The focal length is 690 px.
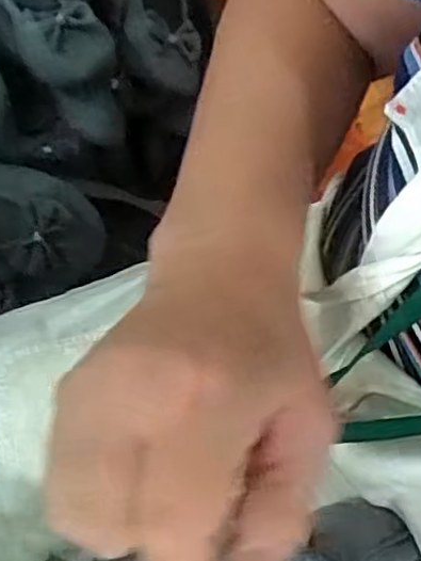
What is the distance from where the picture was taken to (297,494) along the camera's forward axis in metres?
0.202

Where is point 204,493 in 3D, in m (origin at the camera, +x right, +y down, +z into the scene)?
(-0.002, 0.056, 0.178)

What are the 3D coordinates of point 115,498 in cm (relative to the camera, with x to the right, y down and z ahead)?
(-2.5, 5.8, 17.9)

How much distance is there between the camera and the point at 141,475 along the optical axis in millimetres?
183

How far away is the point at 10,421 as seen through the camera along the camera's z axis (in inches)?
15.86

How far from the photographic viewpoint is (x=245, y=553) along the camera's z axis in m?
0.191

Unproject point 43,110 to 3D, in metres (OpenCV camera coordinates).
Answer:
(-0.186, -0.188, 0.762)

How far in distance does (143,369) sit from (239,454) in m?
0.035

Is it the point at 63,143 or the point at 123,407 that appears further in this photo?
the point at 63,143

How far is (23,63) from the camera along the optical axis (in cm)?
73.4

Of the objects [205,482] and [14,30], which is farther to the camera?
[14,30]

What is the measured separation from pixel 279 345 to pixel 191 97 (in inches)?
25.60

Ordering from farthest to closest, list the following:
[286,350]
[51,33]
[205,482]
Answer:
[51,33], [286,350], [205,482]

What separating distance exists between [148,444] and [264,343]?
0.160 ft

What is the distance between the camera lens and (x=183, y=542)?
17.2 centimetres

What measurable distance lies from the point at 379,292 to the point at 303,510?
0.287ft

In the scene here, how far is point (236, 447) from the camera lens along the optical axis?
187mm

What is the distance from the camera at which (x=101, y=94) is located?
0.787m

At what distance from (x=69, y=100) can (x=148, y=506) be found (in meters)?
0.668

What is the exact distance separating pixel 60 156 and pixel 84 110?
59 mm

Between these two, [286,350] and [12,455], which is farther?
[12,455]

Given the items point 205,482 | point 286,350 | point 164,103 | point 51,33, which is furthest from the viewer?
point 164,103

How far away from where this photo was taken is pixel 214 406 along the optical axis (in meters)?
0.188
